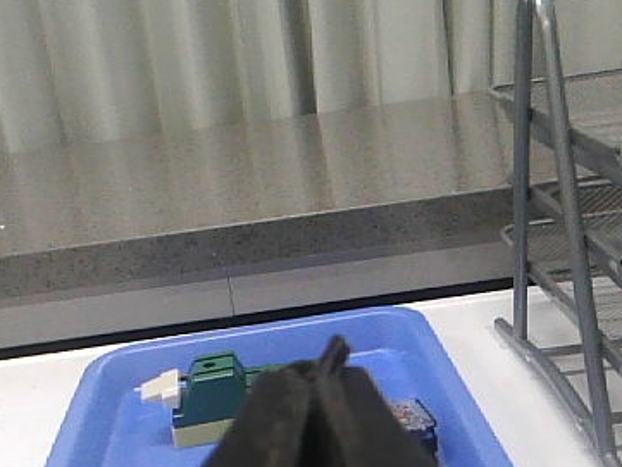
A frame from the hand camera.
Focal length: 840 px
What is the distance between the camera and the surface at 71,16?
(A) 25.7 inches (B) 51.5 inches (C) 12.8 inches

(B) 51.5 inches

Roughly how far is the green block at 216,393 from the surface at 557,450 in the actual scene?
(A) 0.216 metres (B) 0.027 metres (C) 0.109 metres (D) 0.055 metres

(A) 0.216 metres

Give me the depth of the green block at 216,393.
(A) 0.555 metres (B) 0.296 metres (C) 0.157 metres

(A) 0.555 metres

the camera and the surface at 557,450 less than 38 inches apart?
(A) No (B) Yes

(B) Yes

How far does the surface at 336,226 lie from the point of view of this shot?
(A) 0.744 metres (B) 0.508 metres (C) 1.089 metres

(A) 0.744 metres

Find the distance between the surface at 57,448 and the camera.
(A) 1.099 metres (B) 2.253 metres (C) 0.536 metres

(C) 0.536 metres

